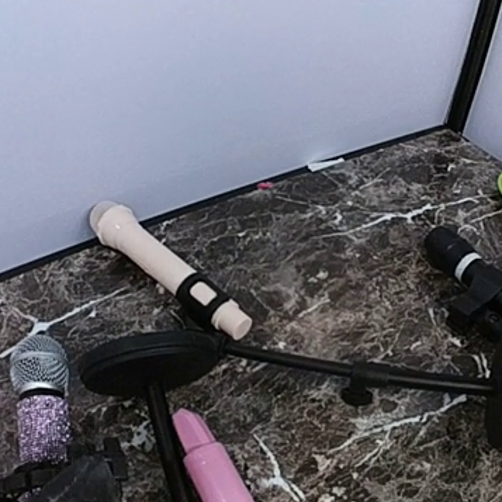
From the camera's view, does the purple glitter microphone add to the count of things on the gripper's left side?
yes

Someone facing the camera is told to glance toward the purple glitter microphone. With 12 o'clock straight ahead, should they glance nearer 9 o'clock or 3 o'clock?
3 o'clock

